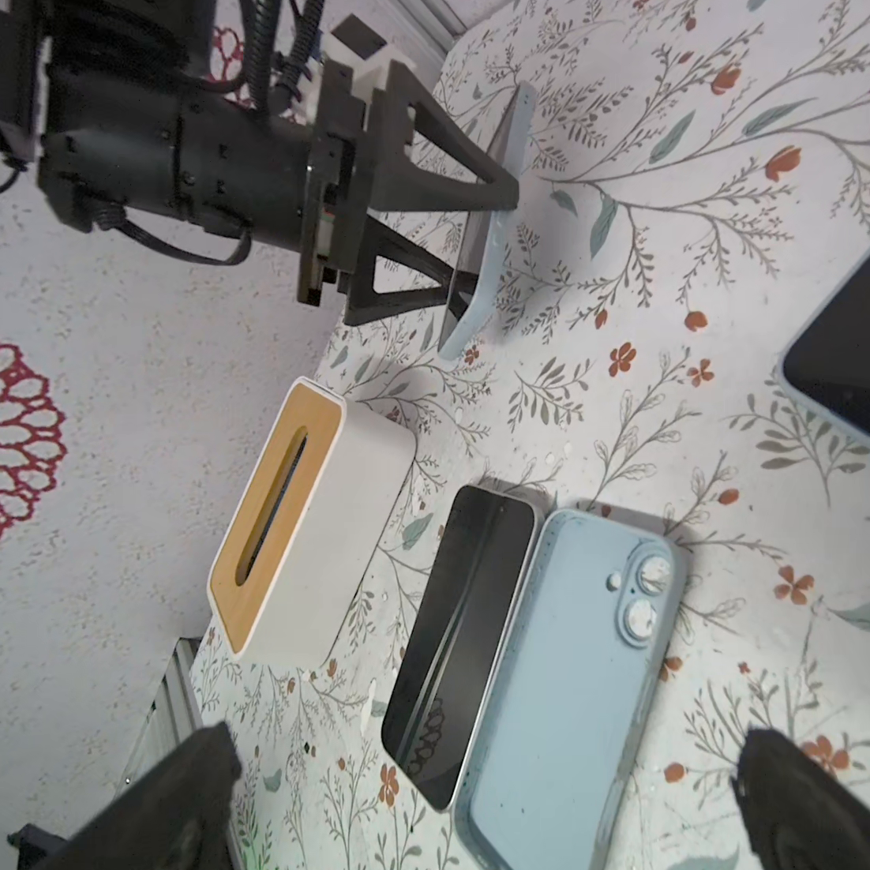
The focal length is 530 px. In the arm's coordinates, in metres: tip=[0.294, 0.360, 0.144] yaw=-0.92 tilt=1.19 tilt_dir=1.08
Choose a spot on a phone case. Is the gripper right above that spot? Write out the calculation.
Phone case: pixel (577, 673)
Where the gripper would land: (778, 783)
Error right in the image ~ -0.072 m
Error up in the image ~ 0.040 m
Image right, in the arm's axes = (cos(yaw), sin(yaw)) = (cos(-0.92), sin(-0.92)) = (0.606, -0.796)
Image up, in the arm's axes = (-sin(yaw), cos(yaw)) = (0.796, 0.606)
Move = error right * image right + error up * image up = -0.072 * (0.606, -0.796) + 0.040 * (0.796, 0.606) = (-0.012, 0.082) m
New position = tip + move = (0.294, 0.360) + (-0.012, 0.082) = (0.282, 0.442) m
Distance to move = sqrt((-0.012)**2 + 0.082**2) = 0.083 m
Lined up (within 0.02 m)? 0.083 >= 0.02, so no
